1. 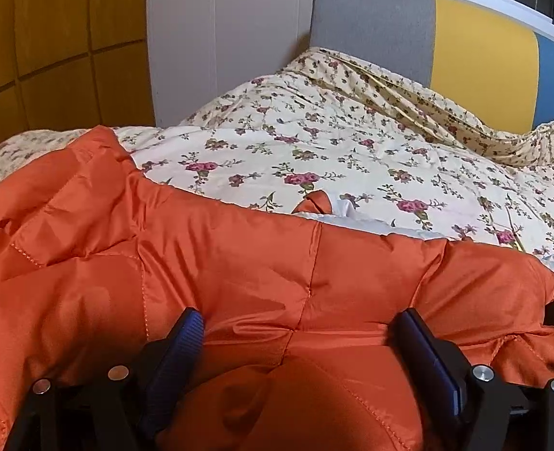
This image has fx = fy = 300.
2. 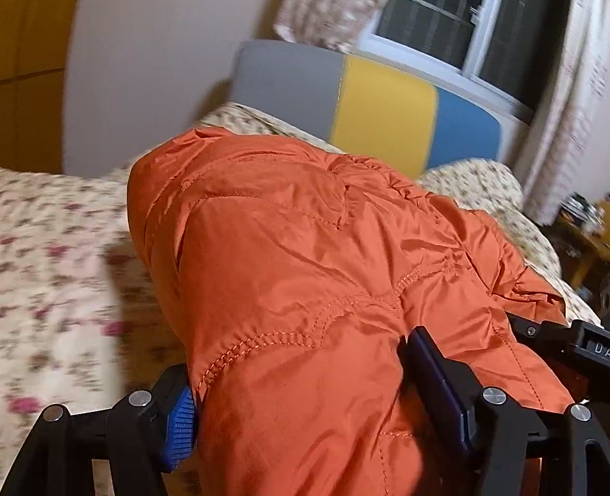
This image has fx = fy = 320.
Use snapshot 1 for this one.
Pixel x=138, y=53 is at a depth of 1220 mm.
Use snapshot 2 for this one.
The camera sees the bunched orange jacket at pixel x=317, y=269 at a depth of 123 mm.
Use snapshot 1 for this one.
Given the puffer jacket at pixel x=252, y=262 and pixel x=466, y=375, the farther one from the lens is the puffer jacket at pixel x=252, y=262.
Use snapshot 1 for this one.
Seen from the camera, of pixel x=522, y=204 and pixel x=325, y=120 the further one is pixel x=325, y=120.
